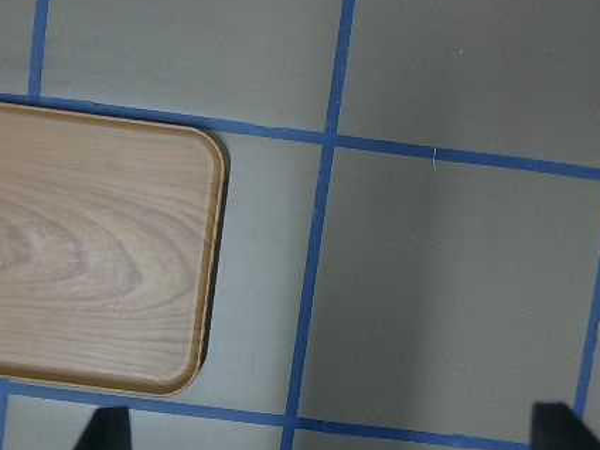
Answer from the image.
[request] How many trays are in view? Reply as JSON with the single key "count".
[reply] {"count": 1}
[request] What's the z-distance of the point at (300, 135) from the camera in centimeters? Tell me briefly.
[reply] 53.3 centimeters, roughly.
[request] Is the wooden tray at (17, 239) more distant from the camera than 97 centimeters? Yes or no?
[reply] No.
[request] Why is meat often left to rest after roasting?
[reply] Resting lets the juices settle back into the meat, so less is lost when it is carved.
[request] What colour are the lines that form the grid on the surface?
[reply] Blue
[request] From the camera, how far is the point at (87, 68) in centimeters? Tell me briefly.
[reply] Looks like 51.7 centimeters.
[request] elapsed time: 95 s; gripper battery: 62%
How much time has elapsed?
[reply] 95 s
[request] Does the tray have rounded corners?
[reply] Yes, the tray's visible corners are rounded.
